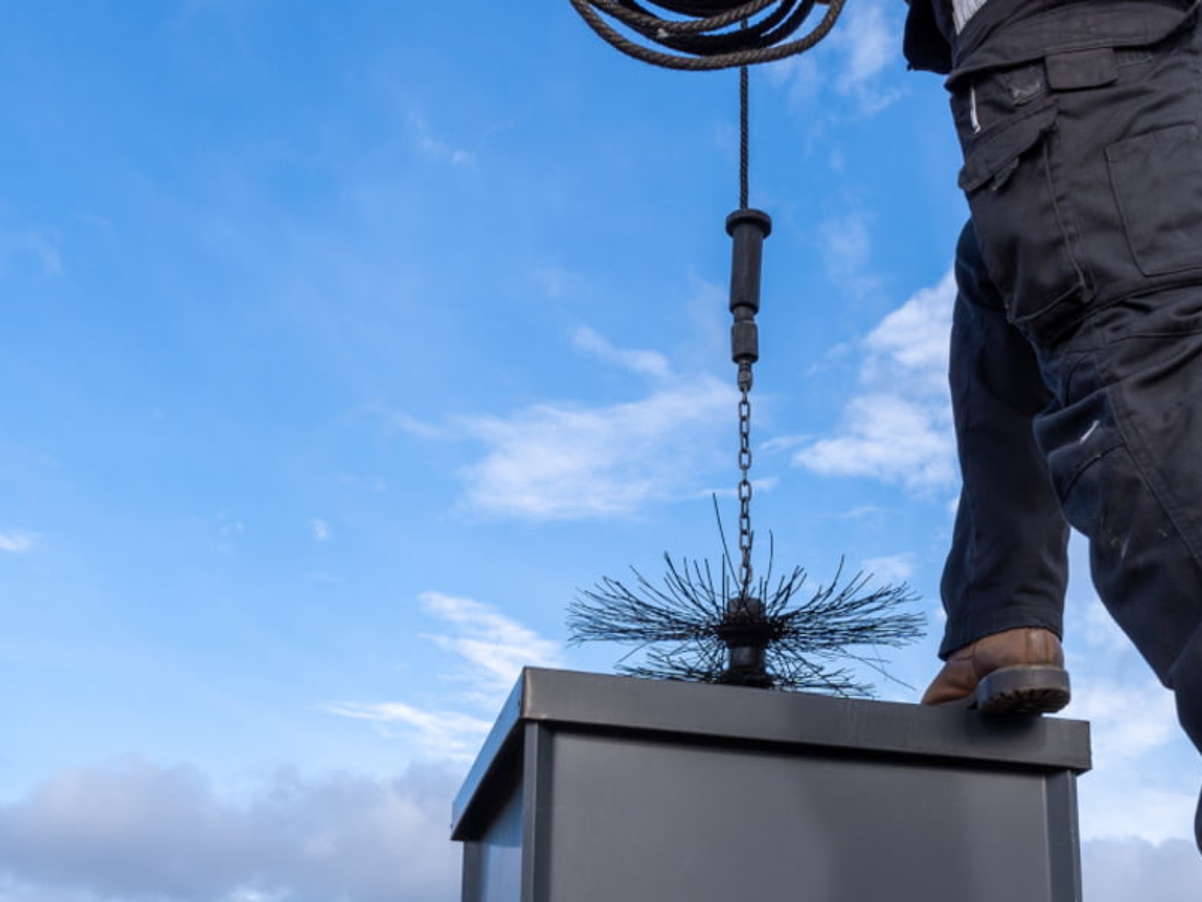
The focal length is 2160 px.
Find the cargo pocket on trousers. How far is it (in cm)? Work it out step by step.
Location: (1022, 215)
Opposite edges: (1004, 121), (1037, 319)
Size in the image = sqrt((1037 - 1004)^2 + (319 - 121)^2) = 201 px
Real size: about 15.1 cm
Distance from the camera = focal length * real size / size in the image = 2160 * 15.1 / 201 = 162.3 cm
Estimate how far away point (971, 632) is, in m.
2.173
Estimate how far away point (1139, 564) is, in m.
1.509
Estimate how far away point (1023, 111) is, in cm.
162.7
